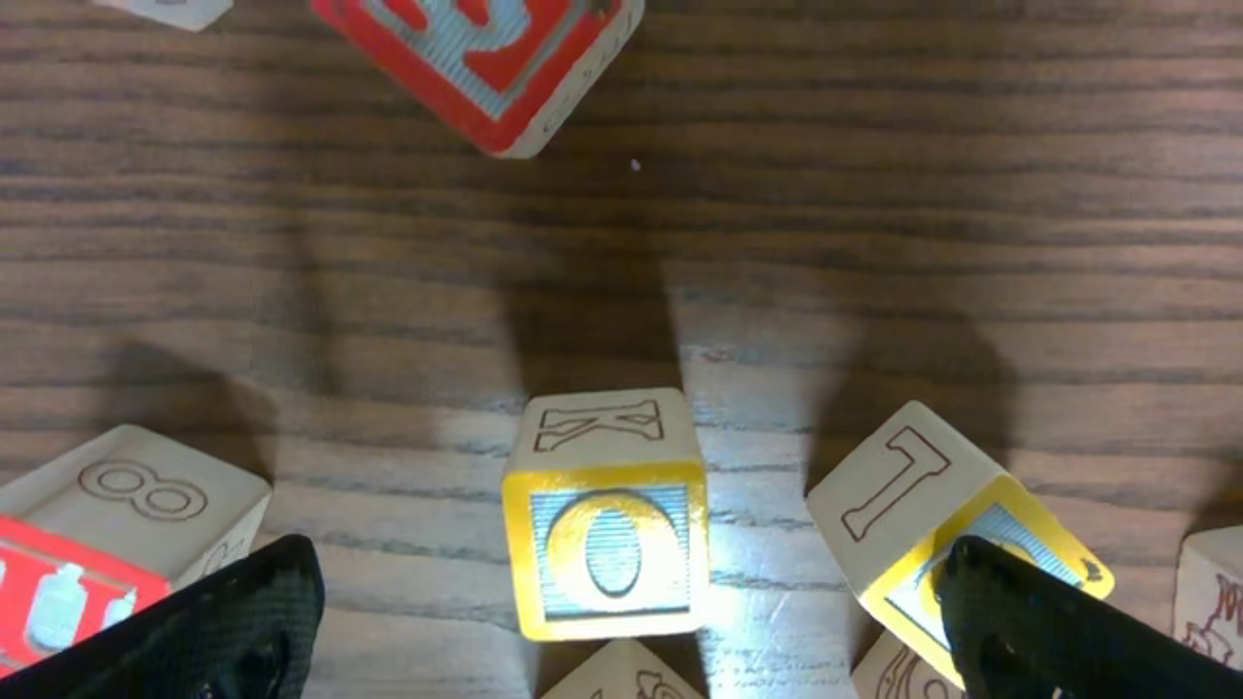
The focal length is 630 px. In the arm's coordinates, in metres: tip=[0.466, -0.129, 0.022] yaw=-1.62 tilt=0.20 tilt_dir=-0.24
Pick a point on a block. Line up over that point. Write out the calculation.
Block: at (606, 484)
Going straight down, the gripper lands at: (620, 573)
Offset right in the picture ~ -0.003 m
Offset up in the picture ~ 0.015 m
Picture right, in the arm's axes = (cos(yaw), sin(yaw)) = (cos(-1.62), sin(-1.62)) = (-0.049, -0.999)
Picture up, in the arm's axes = (-sin(yaw), cos(yaw)) = (0.999, -0.049)
Move = offset right * picture right + offset up * picture up = -0.003 * (-0.049, -0.999) + 0.015 * (0.999, -0.049) = (0.015, 0.002) m
Target = tip + move = (0.466, -0.129) + (0.015, 0.002) = (0.481, -0.127) m
Distance to move = sqrt(0.015**2 + 0.002**2) = 0.015 m
Lined up to begin with (within 0.02 m)? 0.015 < 0.02, so yes
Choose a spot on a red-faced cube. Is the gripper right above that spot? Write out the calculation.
Red-faced cube: at (498, 59)
Going straight down, the gripper lands at: (620, 573)
Offset right in the picture ~ -0.014 m
Offset up in the picture ~ 0.070 m
Picture right, in the arm's axes = (cos(yaw), sin(yaw)) = (cos(-1.62), sin(-1.62)) = (-0.049, -0.999)
Picture up, in the arm's axes = (-sin(yaw), cos(yaw)) = (0.999, -0.049)
Move = offset right * picture right + offset up * picture up = -0.014 * (-0.049, -0.999) + 0.070 * (0.999, -0.049) = (0.071, 0.011) m
Target = tip + move = (0.466, -0.129) + (0.071, 0.011) = (0.537, -0.118) m
Distance to move = sqrt(0.071**2 + 0.011**2) = 0.072 m
Lined up (within 0.02 m)? 0.072 >= 0.02, so no
